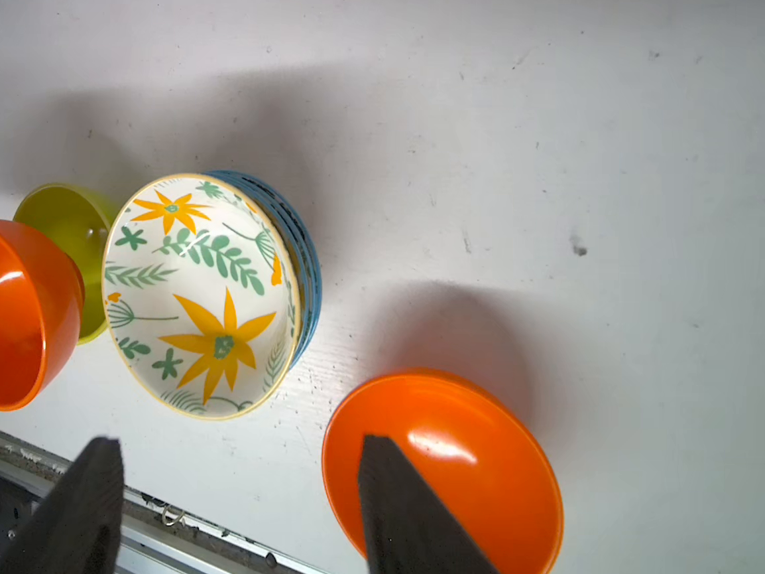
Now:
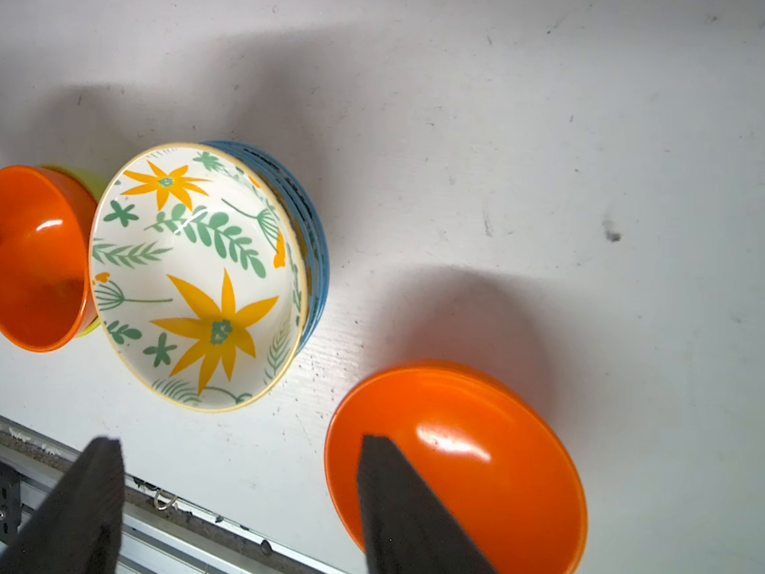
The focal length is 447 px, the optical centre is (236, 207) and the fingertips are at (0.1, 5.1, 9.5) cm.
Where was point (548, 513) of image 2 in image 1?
[529, 512]
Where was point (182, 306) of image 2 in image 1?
[187, 323]
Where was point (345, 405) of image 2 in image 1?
[340, 412]
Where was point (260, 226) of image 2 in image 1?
[258, 247]
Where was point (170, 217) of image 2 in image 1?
[176, 240]
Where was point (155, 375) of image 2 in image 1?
[163, 387]
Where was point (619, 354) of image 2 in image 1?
[591, 360]
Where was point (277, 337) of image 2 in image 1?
[274, 349]
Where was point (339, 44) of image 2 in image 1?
[327, 80]
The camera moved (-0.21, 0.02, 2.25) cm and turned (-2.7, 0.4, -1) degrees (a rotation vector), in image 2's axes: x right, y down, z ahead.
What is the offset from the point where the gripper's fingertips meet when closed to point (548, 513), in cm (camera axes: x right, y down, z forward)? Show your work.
Match in image 1: (529, 512)
Lens distortion: small
Without the rotation = (529, 512) rotated by (2.7, -0.4, 1) degrees = (511, 486)
Shift in x = 511 − 548 = -37 px
Pixels from centre = 511 − 236 = 275 px
Depth = (focal length × move right − pixels from centre × move ahead) / shift = (447 × (-0.21) − 275 × 2.25) / (-37) = (-93.87 − 618.75) / (-37) = -712.62 / (-37) = 19.3 cm
Right of the camera ≈ 13.5 cm
Down from the camera ≈ 12.3 cm
Offset = (right, down, depth) − fingertips = (13.5, 12.3, 19.3) − (0.1, 5.1, 9.5) = (13.4, 7.2, 9.8) cm
If I closed now, would that point be between the fingertips? no
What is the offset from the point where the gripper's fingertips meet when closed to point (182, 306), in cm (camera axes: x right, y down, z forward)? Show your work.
Match in image 1: (187, 323)
Lens distortion: small
Without the rotation = (187, 323) rotated by (2.7, -0.4, 1) degrees = (183, 300)
Shift in y = 300 − 306 = -6 px, too small to triangulate
Depth by eye ≈ 26.3 cm
Right of the camera ≈ -3.2 cm
Down from the camera ≈ 5.4 cm
Offset = (right, down, depth) − fingertips = (-3.2, 5.4, 26.3) − (0.1, 5.1, 9.5) = (-3.3, 0.3, 16.8) cm
If I closed now, would that point be between the fingertips? no
